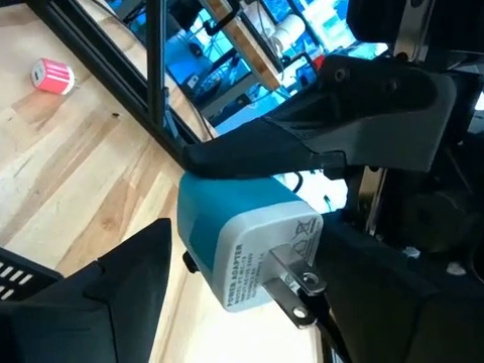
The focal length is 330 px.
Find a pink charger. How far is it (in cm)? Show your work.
Location: (51, 75)
Edge pixels: (49, 90), (57, 61)
Size in pixels = sqrt((57 - 49)**2 + (90 - 61)**2) = 30 px
Physical size ~ 3.4 cm
Depth = focal length * physical size / size in pixels = 330 * 3.4 / 30 = 37.4 cm
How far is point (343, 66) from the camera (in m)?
0.12
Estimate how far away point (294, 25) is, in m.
1.55
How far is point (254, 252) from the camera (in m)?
0.09
